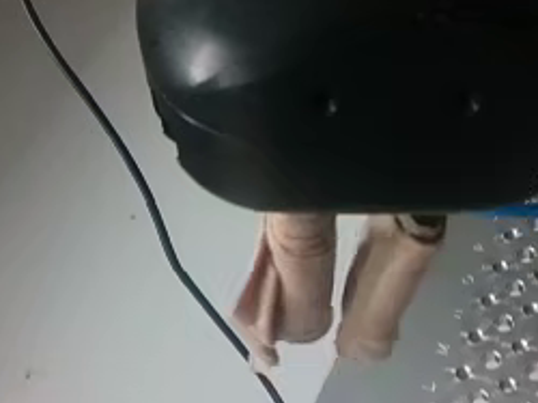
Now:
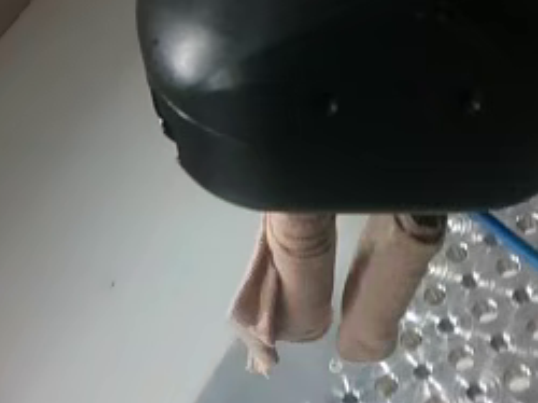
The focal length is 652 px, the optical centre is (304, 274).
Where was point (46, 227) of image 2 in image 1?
out of view
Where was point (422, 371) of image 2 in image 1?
out of view
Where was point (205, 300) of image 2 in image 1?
[131, 390]
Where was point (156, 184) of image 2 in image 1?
[70, 266]
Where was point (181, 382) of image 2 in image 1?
out of view
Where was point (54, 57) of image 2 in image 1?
out of view
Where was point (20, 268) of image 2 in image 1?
out of view
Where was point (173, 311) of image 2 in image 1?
out of view
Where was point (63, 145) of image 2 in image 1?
out of view
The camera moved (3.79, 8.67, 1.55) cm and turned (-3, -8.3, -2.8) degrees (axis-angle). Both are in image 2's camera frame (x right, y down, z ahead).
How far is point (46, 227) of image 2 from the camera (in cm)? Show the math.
Same point in image 1: out of view, so can't triangulate
Depth by eye ≈ 152.3 cm
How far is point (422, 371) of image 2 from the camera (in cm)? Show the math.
Same point in image 1: out of view, so can't triangulate
Depth by eye ≈ 23.4 cm
